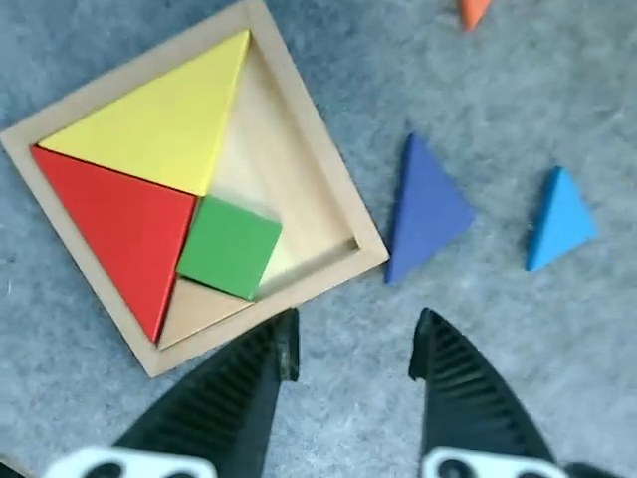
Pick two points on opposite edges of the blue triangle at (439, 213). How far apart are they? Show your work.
Physical size ~ 3.4 cm
Endpoints: (396, 207), (472, 219)
Size in the image = sqrt((472 - 396)**2 + (219 - 207)**2) = 77 px
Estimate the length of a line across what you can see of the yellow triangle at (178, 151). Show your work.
Physical size ~ 4.9 cm
Endpoints: (142, 85), (202, 195)
Size in the image = sqrt((202 - 142)**2 + (195 - 85)**2) = 125 px
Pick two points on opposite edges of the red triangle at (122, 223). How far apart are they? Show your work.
Physical size ~ 4.3 cm
Endpoints: (90, 245), (174, 191)
Size in the image = sqrt((174 - 90)**2 + (245 - 191)**2) = 100 px
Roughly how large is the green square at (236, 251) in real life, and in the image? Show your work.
Physical size ~ 3.5 cm
Endpoints: (189, 232), (266, 263)
Size in the image = sqrt((266 - 189)**2 + (263 - 232)**2) = 83 px
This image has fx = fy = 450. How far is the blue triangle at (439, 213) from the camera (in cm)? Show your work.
Distance from the camera = focal length * physical size / size in the image = 450 * 3.4 / 77 = 19.9 cm
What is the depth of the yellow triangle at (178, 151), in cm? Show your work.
Distance from the camera = focal length * physical size / size in the image = 450 * 4.9 / 125 = 17.6 cm
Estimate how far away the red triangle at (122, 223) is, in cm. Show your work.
Distance from the camera = focal length * physical size / size in the image = 450 * 4.3 / 100 = 19.4 cm
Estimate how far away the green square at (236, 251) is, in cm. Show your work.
Distance from the camera = focal length * physical size / size in the image = 450 * 3.5 / 83 = 19.0 cm
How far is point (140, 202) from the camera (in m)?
0.187
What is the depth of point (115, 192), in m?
0.186
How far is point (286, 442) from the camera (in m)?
0.219
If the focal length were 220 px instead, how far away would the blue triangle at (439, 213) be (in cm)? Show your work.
Distance from the camera = focal length * physical size / size in the image = 220 * 3.4 / 77 = 9.7 cm
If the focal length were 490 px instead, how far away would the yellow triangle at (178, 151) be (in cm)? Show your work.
Distance from the camera = focal length * physical size / size in the image = 490 * 4.9 / 125 = 19.2 cm
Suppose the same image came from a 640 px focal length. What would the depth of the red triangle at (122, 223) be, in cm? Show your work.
Distance from the camera = focal length * physical size / size in the image = 640 * 4.3 / 100 = 27.5 cm
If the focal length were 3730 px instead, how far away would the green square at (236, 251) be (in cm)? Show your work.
Distance from the camera = focal length * physical size / size in the image = 3730 * 3.5 / 83 = 157.3 cm
